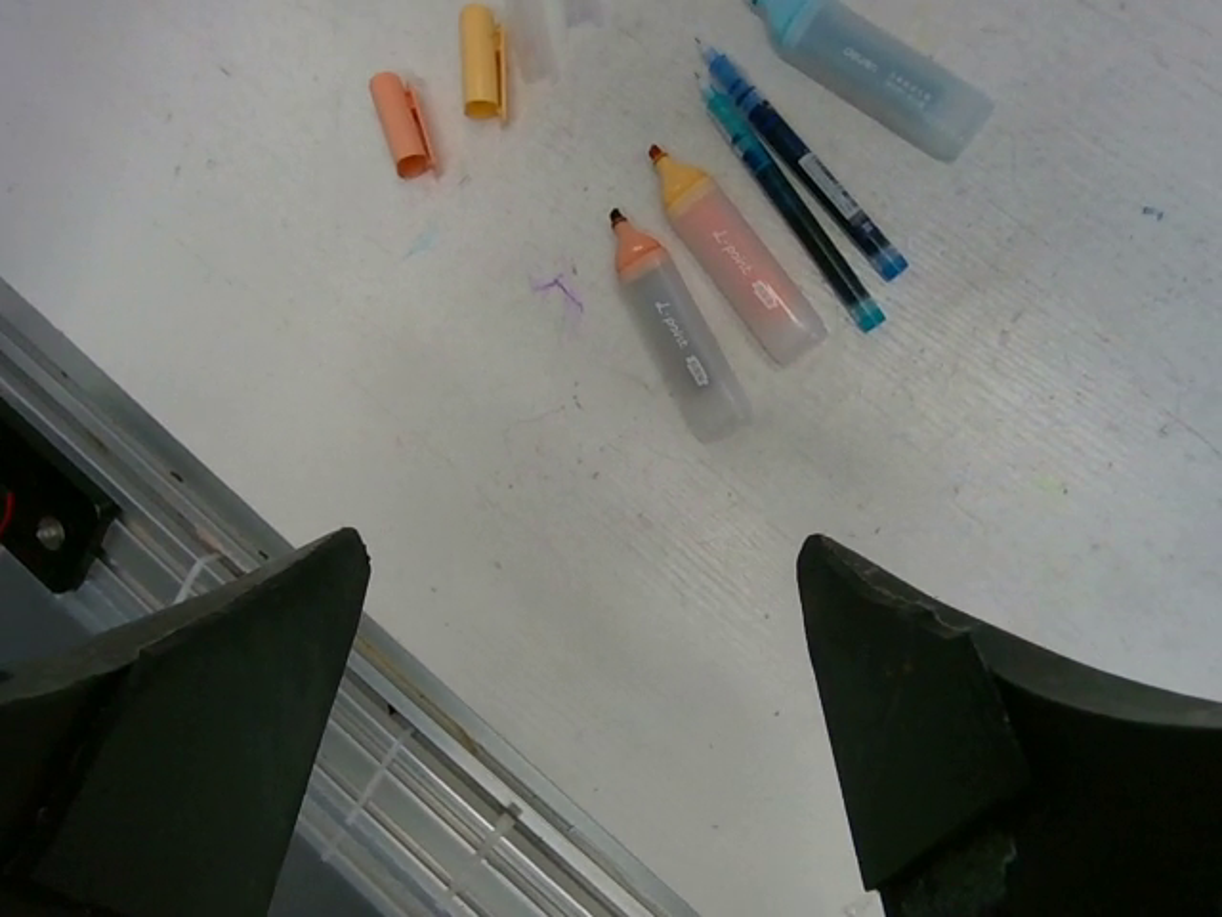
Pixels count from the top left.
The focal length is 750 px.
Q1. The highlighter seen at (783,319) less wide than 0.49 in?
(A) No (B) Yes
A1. (A)

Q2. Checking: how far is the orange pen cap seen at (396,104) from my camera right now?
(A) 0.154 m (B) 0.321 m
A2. (B)

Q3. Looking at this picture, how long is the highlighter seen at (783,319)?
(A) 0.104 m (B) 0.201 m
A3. (A)

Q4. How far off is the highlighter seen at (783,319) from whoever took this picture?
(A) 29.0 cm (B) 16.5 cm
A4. (A)

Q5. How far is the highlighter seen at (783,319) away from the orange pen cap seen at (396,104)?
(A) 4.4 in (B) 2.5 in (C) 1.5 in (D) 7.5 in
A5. (D)

